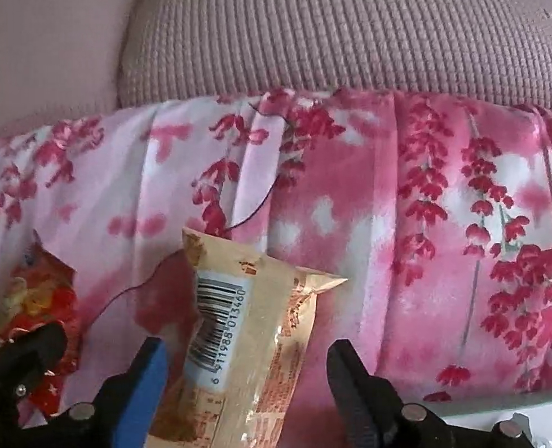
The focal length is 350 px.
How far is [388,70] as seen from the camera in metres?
0.18

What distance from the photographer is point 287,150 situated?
0.17m

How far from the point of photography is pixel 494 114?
160mm

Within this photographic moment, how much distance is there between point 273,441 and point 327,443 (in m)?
0.03

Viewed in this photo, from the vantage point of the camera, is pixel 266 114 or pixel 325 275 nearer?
pixel 325 275

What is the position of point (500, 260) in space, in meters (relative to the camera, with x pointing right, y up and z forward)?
(0.106, -0.014, 0.138)

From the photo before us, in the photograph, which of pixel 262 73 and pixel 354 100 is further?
pixel 262 73

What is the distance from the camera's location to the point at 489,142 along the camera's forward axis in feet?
0.51

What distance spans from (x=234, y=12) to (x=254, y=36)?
0.03 meters

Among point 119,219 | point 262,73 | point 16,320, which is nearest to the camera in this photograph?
point 16,320

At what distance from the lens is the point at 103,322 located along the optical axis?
15.5cm

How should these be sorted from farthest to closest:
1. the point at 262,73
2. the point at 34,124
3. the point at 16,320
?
the point at 34,124 > the point at 262,73 > the point at 16,320

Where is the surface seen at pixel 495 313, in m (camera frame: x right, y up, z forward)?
(0.102, -0.038, 0.132)

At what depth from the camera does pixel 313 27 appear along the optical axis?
0.19m

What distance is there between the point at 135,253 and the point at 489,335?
6.86 inches

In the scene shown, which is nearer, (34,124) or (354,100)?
(354,100)

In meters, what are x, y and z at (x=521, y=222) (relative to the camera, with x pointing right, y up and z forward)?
(0.122, 0.003, 0.141)

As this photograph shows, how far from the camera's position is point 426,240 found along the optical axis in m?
0.14

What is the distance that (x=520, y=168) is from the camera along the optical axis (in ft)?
0.48

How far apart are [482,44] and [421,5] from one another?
0.05m

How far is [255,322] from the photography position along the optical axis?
4.40 inches

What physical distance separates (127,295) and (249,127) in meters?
0.11

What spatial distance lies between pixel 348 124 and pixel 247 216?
0.222 feet
